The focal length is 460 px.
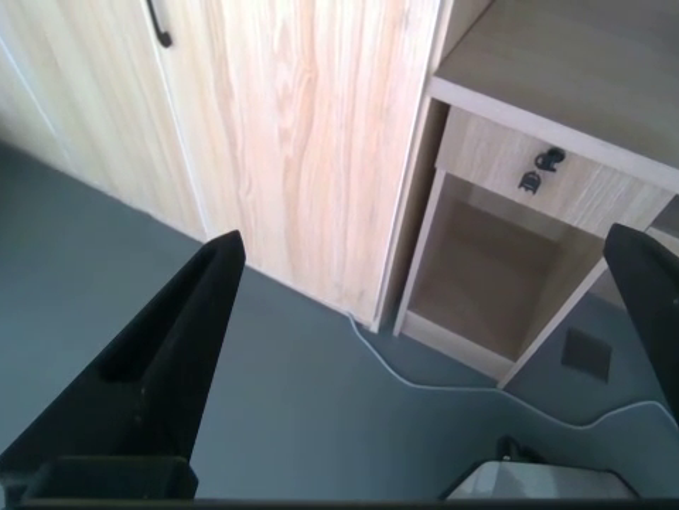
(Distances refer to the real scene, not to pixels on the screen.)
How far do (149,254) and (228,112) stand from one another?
527 millimetres

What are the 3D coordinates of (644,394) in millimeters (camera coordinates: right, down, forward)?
(717, 329, 1052)

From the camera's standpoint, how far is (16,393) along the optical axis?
0.96m

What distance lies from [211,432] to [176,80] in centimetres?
65.5

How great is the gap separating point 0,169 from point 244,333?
803 millimetres

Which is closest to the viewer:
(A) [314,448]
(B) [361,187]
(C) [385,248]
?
(B) [361,187]

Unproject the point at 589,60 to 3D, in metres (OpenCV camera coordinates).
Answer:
(0.346, -0.270, 0.631)

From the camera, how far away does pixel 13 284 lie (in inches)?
43.32

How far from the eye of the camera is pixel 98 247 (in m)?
1.17

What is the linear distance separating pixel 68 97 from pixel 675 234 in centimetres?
109.2

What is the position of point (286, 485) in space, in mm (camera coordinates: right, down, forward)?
(-101, 438, 898)

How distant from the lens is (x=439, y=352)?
1.09m

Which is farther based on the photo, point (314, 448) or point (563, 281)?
point (314, 448)

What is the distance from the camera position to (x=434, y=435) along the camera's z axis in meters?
0.98

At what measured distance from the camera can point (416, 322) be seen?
1.03 meters

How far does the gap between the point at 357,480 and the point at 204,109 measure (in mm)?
739

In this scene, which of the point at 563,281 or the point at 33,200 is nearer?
the point at 563,281

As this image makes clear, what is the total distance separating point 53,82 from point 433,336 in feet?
3.06

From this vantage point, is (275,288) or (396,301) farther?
(275,288)

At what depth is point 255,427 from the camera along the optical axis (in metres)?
0.96

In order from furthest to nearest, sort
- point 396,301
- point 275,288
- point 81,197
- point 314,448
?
point 81,197
point 275,288
point 396,301
point 314,448

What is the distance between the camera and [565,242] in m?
1.00

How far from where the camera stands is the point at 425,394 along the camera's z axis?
102.9cm
